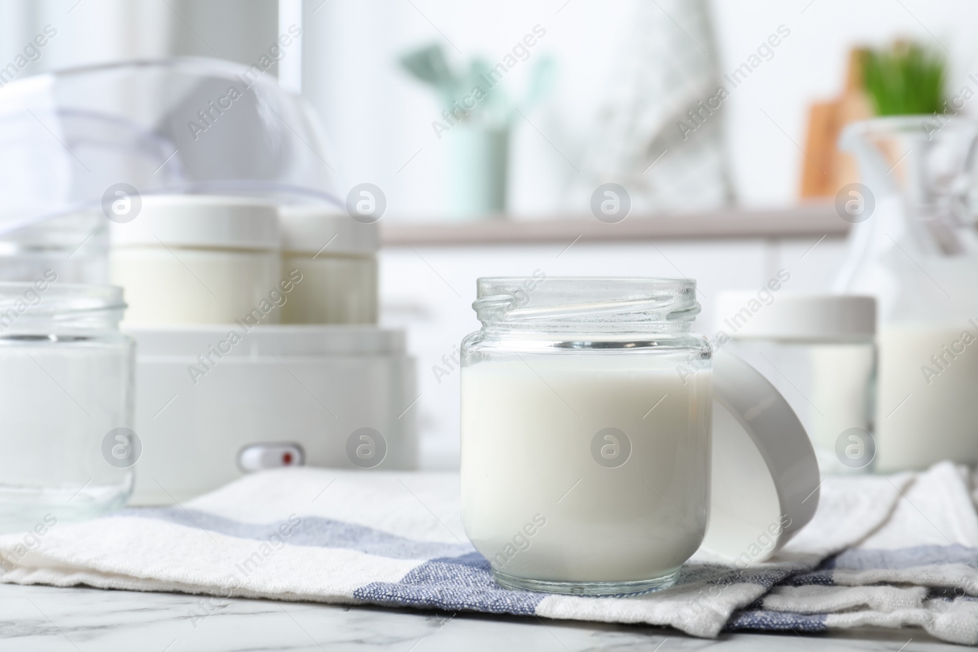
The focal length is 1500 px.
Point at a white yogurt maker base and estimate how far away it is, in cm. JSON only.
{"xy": [267, 401], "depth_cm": 61.5}
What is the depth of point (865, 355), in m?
0.67
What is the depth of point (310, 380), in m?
0.62
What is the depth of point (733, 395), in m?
0.47
